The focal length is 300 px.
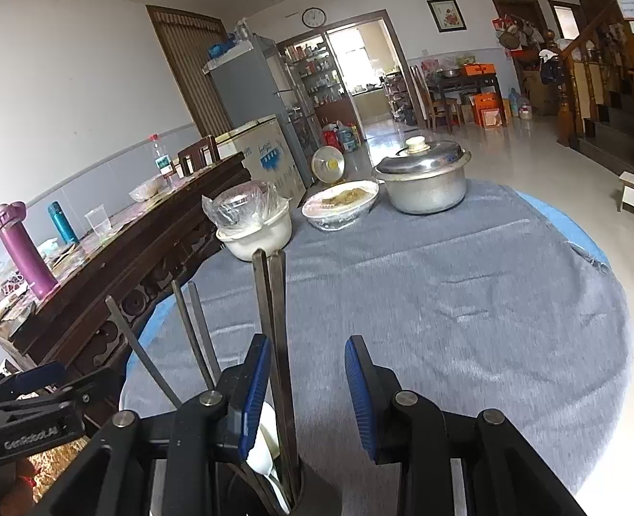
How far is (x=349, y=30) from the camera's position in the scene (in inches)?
143.22

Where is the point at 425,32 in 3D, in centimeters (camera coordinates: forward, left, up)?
(324.9, -167.5, 338.8)

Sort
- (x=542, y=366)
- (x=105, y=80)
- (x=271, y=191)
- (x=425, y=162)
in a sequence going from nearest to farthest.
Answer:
(x=542, y=366) → (x=425, y=162) → (x=271, y=191) → (x=105, y=80)

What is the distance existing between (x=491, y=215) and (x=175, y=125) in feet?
8.010

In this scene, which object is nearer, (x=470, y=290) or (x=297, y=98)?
(x=470, y=290)

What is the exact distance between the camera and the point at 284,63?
333.8 centimetres

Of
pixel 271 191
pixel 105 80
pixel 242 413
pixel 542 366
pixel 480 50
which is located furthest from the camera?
pixel 480 50

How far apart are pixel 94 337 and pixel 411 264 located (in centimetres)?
59.8

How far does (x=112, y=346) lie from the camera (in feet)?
1.570

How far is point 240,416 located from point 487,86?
14.622ft

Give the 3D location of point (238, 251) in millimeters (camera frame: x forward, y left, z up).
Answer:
(637, 174, 15)

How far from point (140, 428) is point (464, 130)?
4258 millimetres

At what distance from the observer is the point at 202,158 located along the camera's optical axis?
1.473 meters

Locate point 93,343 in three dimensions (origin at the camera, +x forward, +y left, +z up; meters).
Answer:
(0.434, 0.431, -0.165)

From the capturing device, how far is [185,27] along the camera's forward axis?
2.258 m

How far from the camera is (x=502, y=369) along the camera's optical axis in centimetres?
24.7

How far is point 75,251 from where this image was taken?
73.8cm

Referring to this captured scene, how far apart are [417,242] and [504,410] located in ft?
1.099

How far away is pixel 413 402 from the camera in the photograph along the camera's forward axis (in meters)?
0.075

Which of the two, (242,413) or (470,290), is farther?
(470,290)

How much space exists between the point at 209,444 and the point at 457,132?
421.3cm

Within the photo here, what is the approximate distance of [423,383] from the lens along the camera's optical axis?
0.274 m

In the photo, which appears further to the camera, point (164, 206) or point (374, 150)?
point (374, 150)
